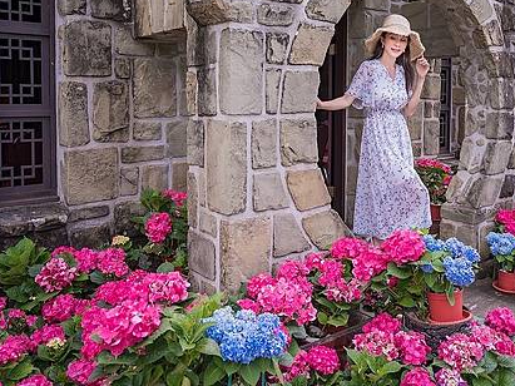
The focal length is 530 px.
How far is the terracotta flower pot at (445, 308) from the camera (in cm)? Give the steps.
Endpoints: (428, 307), (463, 307)
Physical size: about 15.4 cm
Apparent size = 463 - 428 = 35 px
Depth = focal length * physical size / apparent size = 530 * 15.4 / 35 = 233.2 cm
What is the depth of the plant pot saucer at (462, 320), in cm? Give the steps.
Endpoints: (429, 325), (472, 313)
Physical size: about 19.8 cm
Apparent size = sqrt((472 - 429)^2 + (325 - 313)^2) = 45 px
Depth = focal length * physical size / apparent size = 530 * 19.8 / 45 = 233.2 cm
